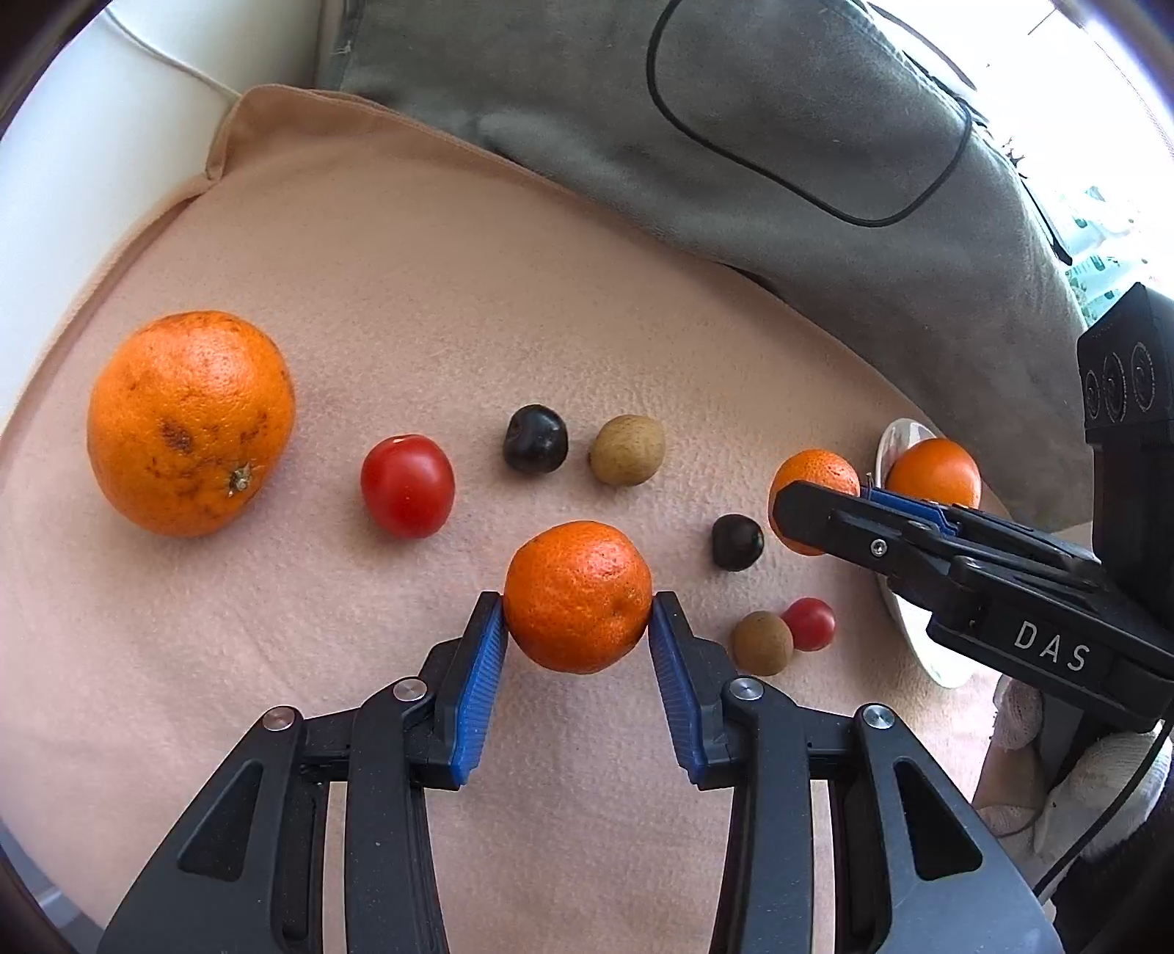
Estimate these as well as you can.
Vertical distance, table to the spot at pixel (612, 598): 5 centimetres
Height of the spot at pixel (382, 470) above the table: 2 centimetres
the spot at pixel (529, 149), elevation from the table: 2 centimetres
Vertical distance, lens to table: 15 centimetres
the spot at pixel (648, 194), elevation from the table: 3 centimetres
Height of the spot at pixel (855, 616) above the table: 0 centimetres
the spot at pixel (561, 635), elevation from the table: 5 centimetres
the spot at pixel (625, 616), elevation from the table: 5 centimetres
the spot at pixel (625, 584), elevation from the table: 5 centimetres
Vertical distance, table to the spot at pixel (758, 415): 0 centimetres
